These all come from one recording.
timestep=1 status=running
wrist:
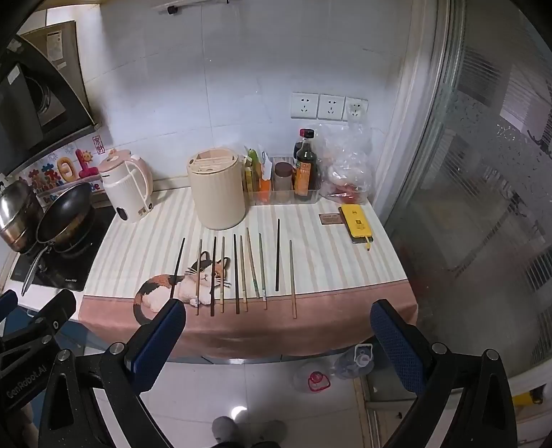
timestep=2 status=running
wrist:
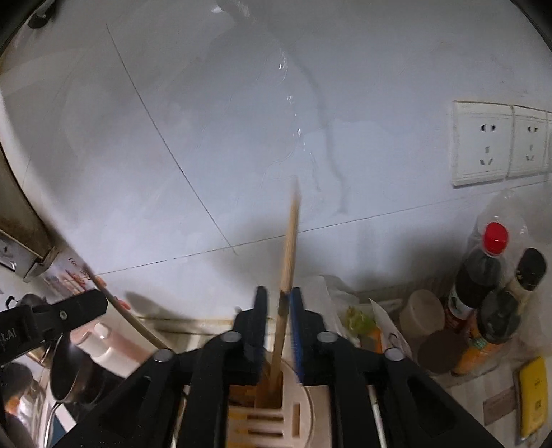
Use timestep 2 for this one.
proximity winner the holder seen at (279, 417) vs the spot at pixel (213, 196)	The holder seen at (279, 417).
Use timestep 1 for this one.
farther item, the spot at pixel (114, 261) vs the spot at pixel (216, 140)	The spot at pixel (216, 140).
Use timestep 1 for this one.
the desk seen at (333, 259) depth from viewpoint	0.61 meters.
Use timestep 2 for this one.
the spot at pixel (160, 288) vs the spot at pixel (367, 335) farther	The spot at pixel (160, 288).
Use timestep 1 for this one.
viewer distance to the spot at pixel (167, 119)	0.62 meters.
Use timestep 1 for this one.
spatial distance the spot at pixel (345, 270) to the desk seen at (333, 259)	0.05 meters.
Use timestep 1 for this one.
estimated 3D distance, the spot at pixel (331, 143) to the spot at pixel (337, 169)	0.11 meters.
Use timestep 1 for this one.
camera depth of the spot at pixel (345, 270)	0.58 meters.
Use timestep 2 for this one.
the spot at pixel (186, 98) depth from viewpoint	0.15 meters.
